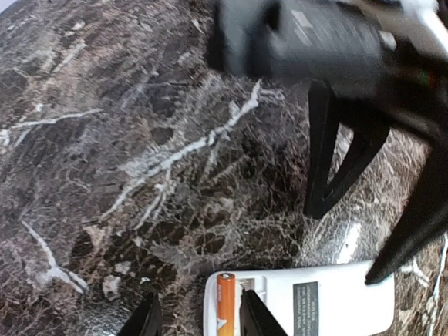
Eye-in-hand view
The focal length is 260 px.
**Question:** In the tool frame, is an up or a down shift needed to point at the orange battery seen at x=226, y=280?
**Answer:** down

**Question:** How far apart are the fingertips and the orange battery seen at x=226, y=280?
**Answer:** 1.7 inches

